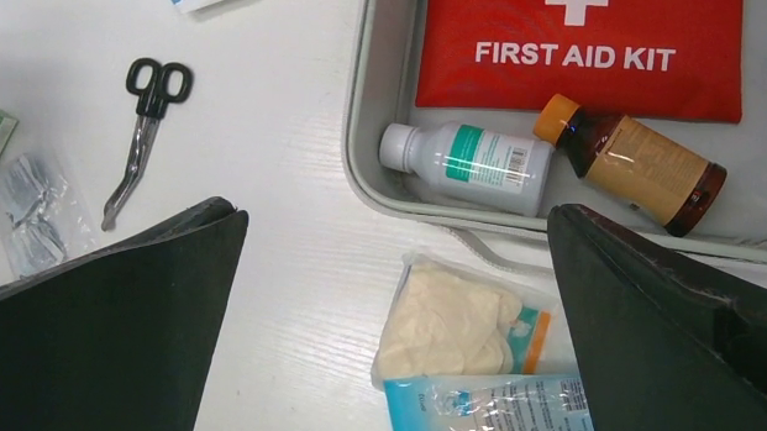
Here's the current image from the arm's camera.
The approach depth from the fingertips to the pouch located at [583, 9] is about 7 inches.
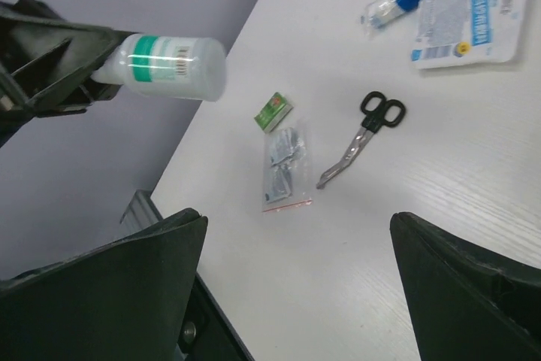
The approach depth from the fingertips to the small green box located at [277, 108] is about 12 inches.
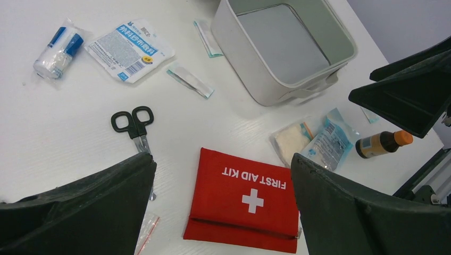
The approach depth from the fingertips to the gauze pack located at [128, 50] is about 10 inches.
